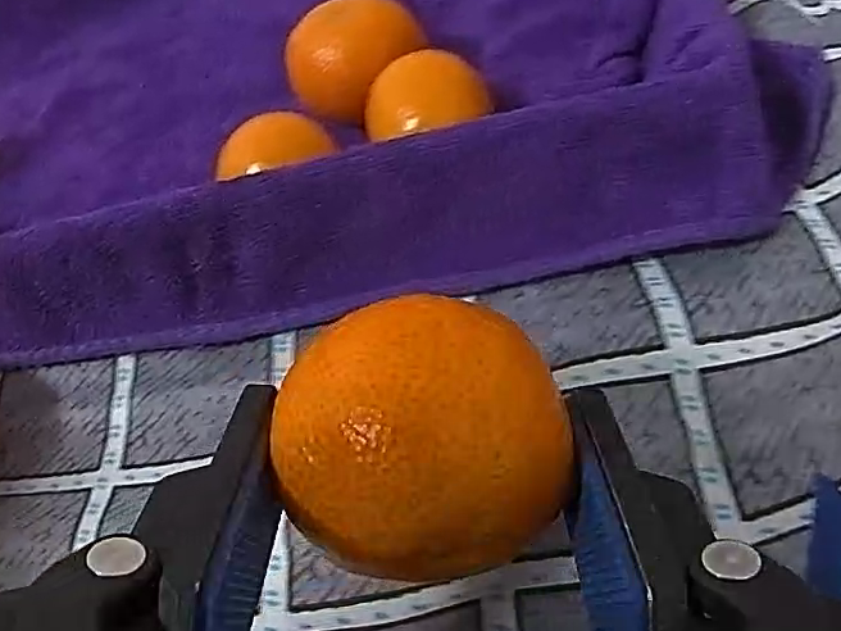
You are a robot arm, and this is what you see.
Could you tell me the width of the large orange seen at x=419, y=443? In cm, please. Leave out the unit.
3.9
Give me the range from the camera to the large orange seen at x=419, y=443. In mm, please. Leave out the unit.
94
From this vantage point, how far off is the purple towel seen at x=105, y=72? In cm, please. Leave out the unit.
29.4
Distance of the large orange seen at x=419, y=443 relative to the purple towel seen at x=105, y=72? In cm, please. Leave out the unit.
25.1
